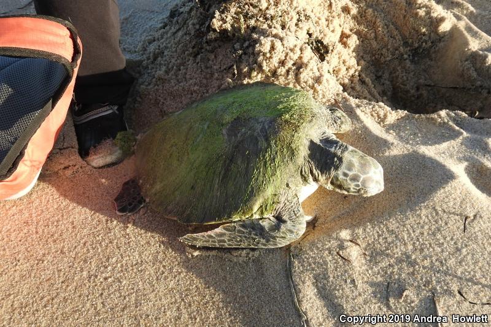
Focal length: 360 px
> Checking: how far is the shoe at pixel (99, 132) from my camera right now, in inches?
42.8 in
